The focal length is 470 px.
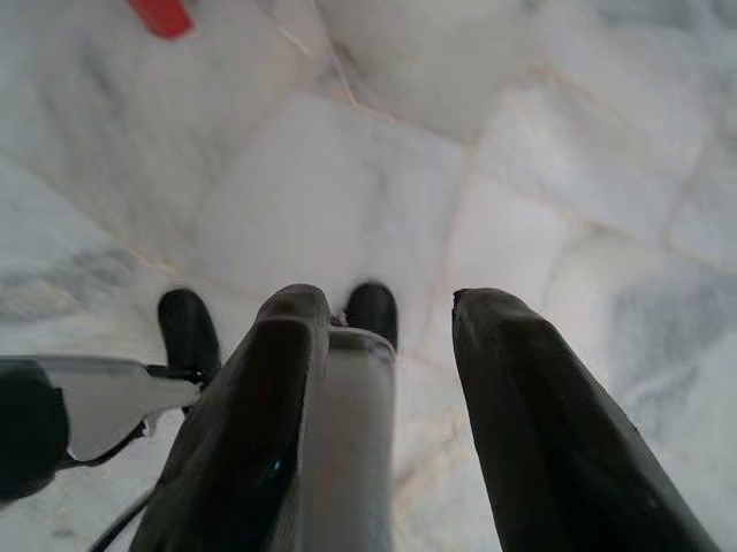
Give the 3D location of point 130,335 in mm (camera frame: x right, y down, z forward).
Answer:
(-327, 92, 646)

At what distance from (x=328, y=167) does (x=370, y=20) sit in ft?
0.656

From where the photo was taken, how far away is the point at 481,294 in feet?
0.294

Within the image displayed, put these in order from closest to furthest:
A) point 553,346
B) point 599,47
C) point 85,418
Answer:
point 553,346 → point 85,418 → point 599,47

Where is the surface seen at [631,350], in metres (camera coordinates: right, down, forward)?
(0.356, 0.106, 0.599)

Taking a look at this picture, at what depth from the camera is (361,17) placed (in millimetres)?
599

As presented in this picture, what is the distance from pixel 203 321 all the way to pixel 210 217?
14.2 cm

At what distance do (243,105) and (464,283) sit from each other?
381 mm

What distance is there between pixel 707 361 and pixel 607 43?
0.437m

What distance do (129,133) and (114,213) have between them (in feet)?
0.366

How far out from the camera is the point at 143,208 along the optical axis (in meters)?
0.633

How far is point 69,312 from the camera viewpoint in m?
0.651

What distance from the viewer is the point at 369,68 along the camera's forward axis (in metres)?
0.602

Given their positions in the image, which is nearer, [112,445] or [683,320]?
[112,445]

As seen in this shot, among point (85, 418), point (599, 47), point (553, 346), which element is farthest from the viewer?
point (599, 47)

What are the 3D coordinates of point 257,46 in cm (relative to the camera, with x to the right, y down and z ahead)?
(-14.0, -29.9, 61.0)

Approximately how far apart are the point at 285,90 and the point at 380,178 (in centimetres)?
17.4

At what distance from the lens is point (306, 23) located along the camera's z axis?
0.604 m

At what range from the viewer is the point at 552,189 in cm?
59.6

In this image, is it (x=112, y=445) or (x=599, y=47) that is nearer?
(x=112, y=445)

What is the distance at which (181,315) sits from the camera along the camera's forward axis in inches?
24.48

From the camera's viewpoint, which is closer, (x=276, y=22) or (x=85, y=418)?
(x=85, y=418)

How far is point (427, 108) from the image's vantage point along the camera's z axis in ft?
1.968
